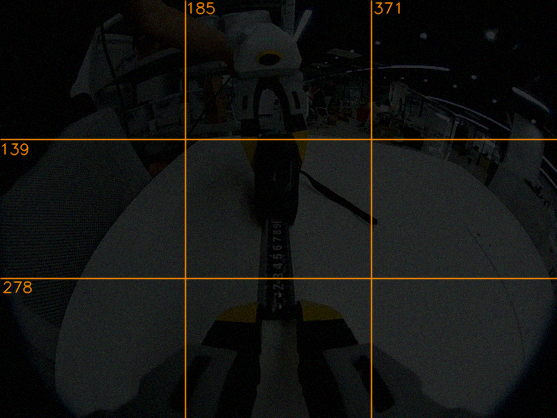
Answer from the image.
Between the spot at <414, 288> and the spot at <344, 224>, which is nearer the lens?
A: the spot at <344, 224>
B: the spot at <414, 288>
B
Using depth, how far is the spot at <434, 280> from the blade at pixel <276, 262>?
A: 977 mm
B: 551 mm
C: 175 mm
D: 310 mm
C
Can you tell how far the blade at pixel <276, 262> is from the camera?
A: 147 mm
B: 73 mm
A
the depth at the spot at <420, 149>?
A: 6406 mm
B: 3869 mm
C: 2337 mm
B
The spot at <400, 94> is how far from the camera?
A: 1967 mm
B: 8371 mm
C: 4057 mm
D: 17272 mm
C
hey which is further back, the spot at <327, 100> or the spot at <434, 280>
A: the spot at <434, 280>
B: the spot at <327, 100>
B
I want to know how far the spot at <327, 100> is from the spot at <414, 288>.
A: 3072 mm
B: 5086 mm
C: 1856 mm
B
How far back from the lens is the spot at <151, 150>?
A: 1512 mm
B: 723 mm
A
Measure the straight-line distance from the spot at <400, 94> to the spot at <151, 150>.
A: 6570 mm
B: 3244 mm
A
